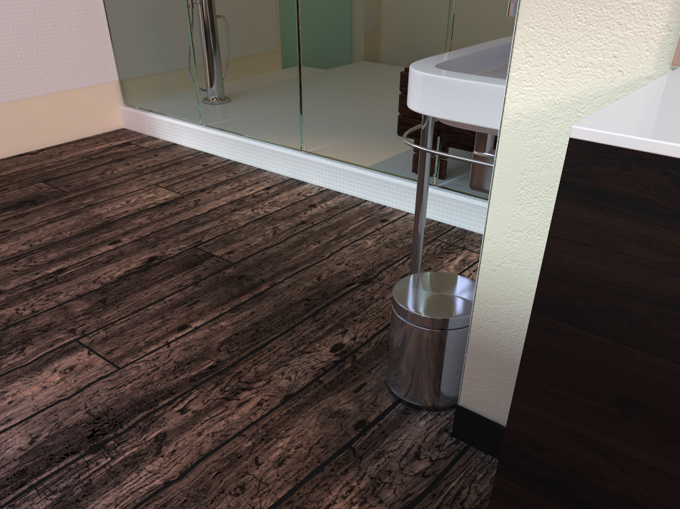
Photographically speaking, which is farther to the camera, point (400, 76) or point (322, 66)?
point (322, 66)

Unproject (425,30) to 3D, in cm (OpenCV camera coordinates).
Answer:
(30, -78, 224)

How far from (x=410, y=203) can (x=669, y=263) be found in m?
1.97

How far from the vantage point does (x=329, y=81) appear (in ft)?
8.51

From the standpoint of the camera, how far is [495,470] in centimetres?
136

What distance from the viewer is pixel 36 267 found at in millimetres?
2154

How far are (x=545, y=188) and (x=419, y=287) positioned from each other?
0.49 meters

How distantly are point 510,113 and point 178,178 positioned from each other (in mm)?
2143

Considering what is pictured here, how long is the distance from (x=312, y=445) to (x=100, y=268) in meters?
1.12

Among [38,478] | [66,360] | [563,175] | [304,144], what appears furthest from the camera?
[304,144]

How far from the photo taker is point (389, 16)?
231 cm

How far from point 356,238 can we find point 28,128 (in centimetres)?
195

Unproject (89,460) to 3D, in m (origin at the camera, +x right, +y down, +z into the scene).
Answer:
(-0.55, 0.46, 1.38)

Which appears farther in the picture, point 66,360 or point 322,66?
point 322,66

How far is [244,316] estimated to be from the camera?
188 centimetres

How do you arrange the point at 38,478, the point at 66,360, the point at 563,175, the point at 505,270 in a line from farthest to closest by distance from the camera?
the point at 66,360 > the point at 38,478 > the point at 505,270 > the point at 563,175

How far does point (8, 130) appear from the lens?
124 inches

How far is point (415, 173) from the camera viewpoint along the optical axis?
8.21 ft

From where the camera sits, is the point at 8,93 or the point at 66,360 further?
the point at 8,93

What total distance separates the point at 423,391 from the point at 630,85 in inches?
33.1

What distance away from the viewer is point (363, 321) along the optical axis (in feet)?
6.10

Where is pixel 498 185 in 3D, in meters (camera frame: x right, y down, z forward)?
(0.27, -0.12, 1.10)

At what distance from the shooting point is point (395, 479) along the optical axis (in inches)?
52.7
